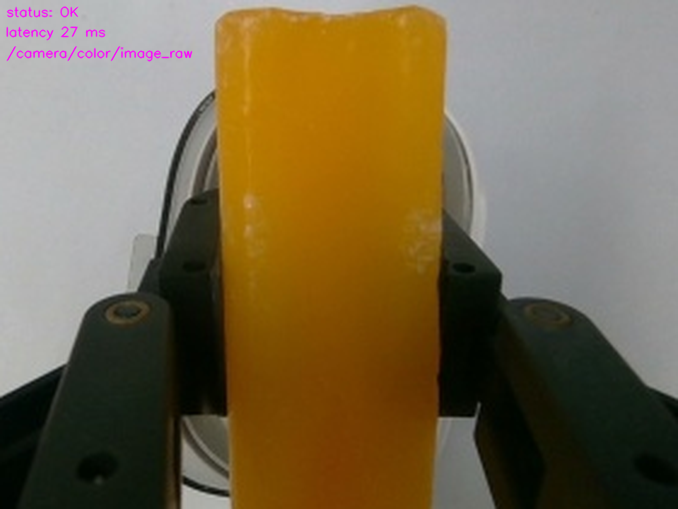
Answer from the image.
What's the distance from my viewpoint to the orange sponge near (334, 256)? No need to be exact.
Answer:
approx. 8 centimeters
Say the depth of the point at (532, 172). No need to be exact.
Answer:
approx. 19 centimeters
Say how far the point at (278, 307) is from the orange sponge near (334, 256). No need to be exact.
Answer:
approx. 1 centimeter
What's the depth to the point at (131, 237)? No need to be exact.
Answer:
approx. 20 centimeters
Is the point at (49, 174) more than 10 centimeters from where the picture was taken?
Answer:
yes
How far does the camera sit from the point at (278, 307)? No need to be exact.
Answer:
approx. 8 centimeters
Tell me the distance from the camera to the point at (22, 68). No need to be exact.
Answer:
approx. 21 centimeters
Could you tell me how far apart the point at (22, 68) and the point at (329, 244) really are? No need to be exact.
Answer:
approx. 20 centimeters
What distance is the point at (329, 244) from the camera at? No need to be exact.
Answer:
approx. 8 centimeters
